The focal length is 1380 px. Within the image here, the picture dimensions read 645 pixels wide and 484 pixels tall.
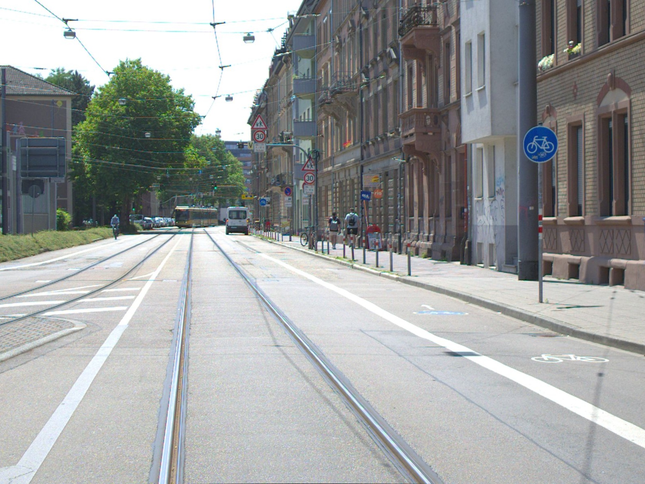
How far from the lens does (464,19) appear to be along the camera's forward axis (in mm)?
42783

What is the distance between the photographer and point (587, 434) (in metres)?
9.73

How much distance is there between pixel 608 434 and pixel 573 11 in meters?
21.5

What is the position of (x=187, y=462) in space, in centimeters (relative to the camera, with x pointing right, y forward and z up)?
(-86, 880, -140)

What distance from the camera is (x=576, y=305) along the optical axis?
2168 cm

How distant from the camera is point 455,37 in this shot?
145 feet

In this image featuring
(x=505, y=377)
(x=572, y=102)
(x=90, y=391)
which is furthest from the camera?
(x=572, y=102)

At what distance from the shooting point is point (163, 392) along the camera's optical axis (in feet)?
39.4

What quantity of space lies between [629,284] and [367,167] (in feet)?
138

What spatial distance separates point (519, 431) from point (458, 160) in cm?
3472

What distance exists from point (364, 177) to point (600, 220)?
43116 mm

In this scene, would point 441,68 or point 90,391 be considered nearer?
point 90,391

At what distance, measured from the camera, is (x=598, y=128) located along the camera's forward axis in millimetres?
28213

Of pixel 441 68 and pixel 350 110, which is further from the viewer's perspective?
pixel 350 110

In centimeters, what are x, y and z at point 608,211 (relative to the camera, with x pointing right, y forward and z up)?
(566, 2746, 61)

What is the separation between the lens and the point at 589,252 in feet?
94.5

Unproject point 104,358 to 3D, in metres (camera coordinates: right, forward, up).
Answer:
(-2.32, 14.65, -1.23)

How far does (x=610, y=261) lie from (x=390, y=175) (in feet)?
104

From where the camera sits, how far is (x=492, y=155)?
3920 cm

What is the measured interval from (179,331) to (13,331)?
2135mm

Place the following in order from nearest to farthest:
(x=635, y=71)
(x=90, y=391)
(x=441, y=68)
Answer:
(x=90, y=391)
(x=635, y=71)
(x=441, y=68)

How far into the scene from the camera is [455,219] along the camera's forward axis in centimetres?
4466

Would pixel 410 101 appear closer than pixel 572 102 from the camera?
No
